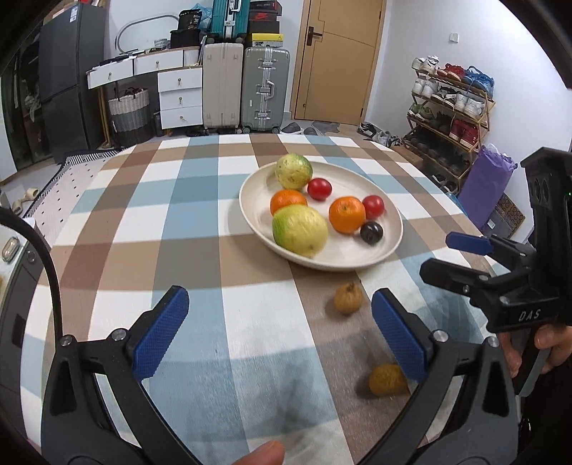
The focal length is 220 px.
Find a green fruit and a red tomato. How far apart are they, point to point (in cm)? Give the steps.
Green fruit: at (299, 228), depth ≈ 18.3 cm
Red tomato: at (318, 187), depth ≈ 27.2 cm
Offset across the image ≈ 5.9 cm
Depth offset = 27.2 - 18.3 = 8.9 cm
Distance = √(offset across the image² + depth offset²) = √(5.9² + 8.9²) = 10.7 cm
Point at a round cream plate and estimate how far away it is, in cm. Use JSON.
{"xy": [344, 252], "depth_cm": 22.4}
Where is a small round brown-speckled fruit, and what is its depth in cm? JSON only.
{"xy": [388, 380], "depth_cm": 10.8}
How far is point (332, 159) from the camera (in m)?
0.403
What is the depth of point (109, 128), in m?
1.359
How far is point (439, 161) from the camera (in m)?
1.227
